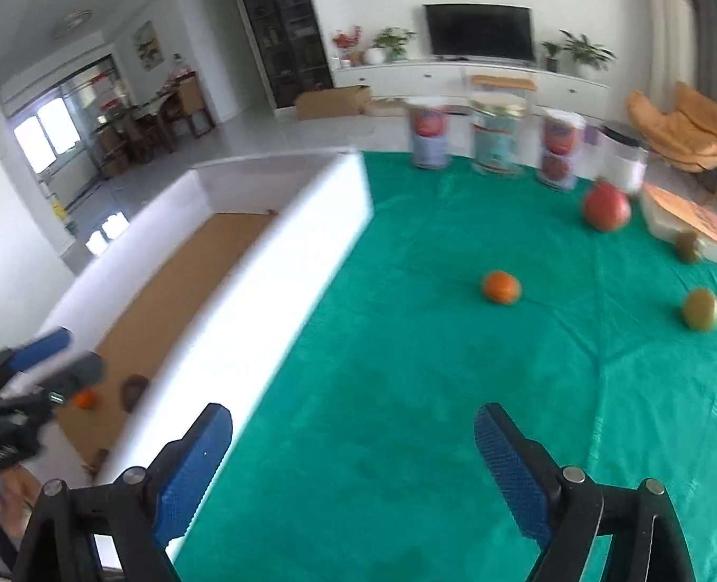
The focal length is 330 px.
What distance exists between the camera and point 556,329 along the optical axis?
0.27 meters

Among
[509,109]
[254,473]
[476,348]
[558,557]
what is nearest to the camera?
[558,557]

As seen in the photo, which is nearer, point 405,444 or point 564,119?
point 405,444

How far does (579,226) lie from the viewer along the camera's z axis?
36.1 centimetres

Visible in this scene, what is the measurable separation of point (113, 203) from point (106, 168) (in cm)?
154.4

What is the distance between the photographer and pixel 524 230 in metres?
0.37

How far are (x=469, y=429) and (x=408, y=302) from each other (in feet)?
0.46

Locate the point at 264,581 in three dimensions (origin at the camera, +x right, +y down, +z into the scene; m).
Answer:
(-0.069, 0.212, 0.160)

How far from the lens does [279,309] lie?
28.7 cm

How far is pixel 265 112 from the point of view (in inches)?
135.98

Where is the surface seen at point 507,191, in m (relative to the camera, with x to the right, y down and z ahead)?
(0.223, -0.151, 0.438)

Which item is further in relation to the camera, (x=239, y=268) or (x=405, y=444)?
(x=239, y=268)

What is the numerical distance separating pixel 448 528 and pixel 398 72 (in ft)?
9.84

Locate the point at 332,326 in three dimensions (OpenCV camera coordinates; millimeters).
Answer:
(-26, 35, 320)

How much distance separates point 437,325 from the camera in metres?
0.30

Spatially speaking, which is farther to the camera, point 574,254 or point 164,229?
point 164,229

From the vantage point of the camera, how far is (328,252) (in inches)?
14.01

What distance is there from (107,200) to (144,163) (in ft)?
2.83

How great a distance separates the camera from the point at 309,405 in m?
0.26

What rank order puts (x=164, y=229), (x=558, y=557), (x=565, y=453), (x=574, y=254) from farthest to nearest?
(x=164, y=229)
(x=574, y=254)
(x=565, y=453)
(x=558, y=557)

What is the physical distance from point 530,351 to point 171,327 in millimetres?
401

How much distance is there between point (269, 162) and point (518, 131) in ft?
1.21

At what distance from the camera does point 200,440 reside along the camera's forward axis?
0.08 m
